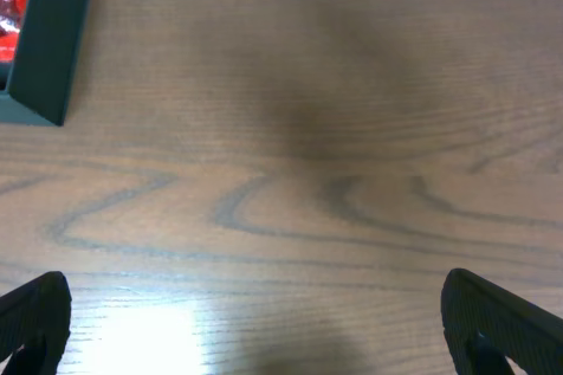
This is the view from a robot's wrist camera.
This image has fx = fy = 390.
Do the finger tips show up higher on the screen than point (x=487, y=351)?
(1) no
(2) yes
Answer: 2
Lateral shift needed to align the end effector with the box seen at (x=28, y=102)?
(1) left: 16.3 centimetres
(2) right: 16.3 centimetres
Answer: 1
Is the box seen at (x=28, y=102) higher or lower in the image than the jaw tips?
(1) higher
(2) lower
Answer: 1
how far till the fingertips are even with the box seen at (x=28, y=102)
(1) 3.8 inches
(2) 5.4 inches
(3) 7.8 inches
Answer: 3
